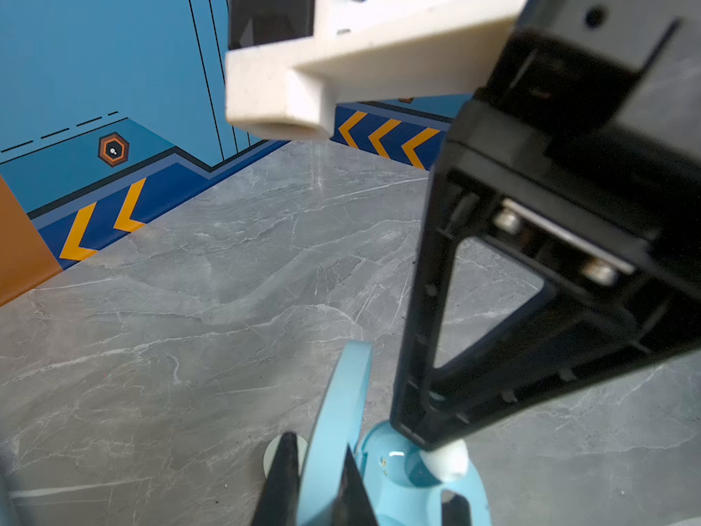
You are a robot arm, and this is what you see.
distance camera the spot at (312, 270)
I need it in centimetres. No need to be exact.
~46 cm
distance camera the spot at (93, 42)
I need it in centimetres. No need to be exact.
~40 cm
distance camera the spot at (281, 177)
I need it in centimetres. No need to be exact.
~64 cm
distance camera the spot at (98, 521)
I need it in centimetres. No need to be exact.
~25 cm
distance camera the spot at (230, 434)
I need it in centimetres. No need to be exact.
~31 cm
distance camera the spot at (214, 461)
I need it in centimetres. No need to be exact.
~29 cm
